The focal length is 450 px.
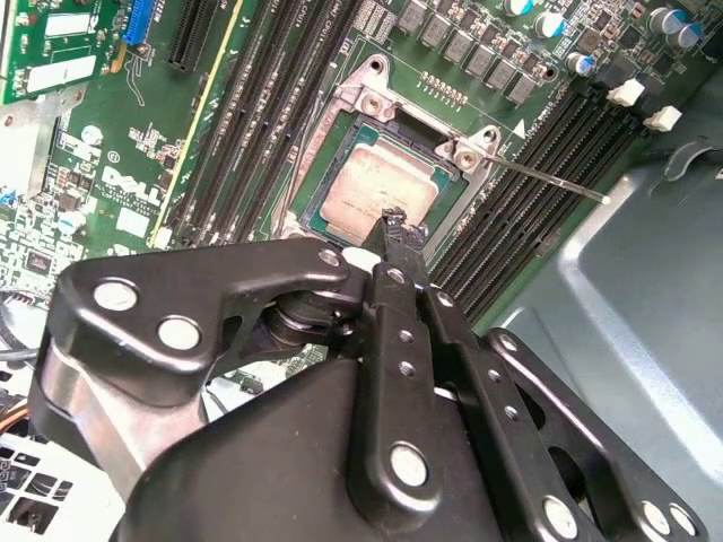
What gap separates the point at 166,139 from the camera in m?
0.191

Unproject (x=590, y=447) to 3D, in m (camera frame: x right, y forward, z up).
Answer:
(0.052, 0.099, -0.040)

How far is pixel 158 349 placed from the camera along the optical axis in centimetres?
6.5

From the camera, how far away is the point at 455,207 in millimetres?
207

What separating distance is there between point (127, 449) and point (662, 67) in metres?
0.218

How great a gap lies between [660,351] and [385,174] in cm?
12.1

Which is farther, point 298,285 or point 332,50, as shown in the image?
point 332,50

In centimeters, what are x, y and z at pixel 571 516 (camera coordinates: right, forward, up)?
(3.3, 6.8, -3.8)

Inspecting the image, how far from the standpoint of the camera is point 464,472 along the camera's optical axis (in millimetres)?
76

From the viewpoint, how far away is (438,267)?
222 millimetres

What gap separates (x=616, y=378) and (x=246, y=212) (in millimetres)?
165

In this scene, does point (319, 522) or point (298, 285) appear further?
point (298, 285)

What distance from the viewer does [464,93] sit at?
18.2cm

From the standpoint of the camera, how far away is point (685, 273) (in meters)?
0.158

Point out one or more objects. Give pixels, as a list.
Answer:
- thin locking lever [550, 178]

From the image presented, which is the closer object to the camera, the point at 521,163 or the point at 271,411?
the point at 271,411

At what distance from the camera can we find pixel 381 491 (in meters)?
0.058

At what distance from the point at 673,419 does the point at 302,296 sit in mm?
122
